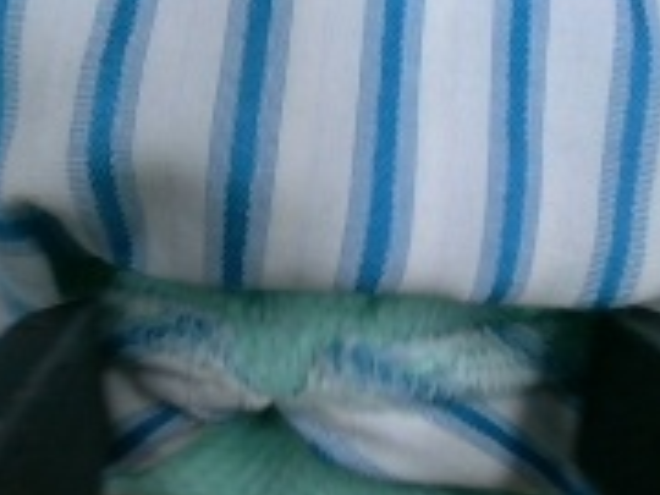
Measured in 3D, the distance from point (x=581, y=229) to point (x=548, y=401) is 2.2 cm.
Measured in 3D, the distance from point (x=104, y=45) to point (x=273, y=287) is 3.0 cm.
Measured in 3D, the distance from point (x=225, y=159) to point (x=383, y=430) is 3.4 cm.
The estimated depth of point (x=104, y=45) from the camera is 8.1 cm.
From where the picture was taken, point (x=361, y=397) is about 8.7 cm away.
